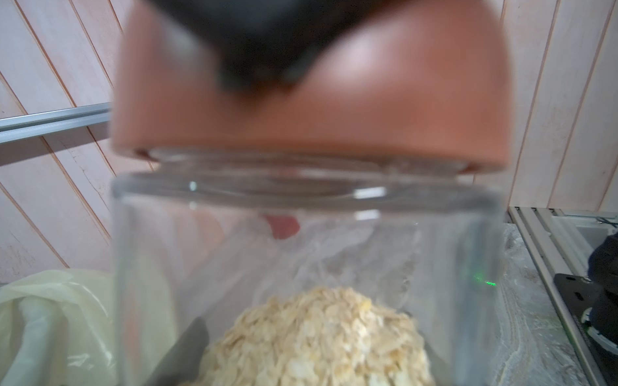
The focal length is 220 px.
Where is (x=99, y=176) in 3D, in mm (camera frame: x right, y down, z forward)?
(-408, -31, 417)

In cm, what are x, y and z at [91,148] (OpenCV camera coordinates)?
(-41.3, -8.0, 40.7)

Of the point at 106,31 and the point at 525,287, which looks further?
the point at 106,31

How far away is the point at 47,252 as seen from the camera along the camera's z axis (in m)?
0.36

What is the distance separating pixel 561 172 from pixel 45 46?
1.03 m

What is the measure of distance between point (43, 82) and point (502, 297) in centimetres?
82.6

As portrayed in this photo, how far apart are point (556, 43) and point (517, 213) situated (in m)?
0.33

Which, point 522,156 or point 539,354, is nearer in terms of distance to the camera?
point 539,354

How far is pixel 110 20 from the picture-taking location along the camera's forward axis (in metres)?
0.43

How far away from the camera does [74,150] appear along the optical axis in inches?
15.26

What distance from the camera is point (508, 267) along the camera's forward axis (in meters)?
0.41

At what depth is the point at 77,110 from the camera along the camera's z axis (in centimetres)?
37.5

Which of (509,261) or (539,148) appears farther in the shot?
(539,148)

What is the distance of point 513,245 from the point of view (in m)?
0.45

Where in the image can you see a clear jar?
(436, 241)

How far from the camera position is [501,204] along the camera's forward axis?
1.774 ft

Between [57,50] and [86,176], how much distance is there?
203 millimetres

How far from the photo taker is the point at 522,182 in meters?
0.54
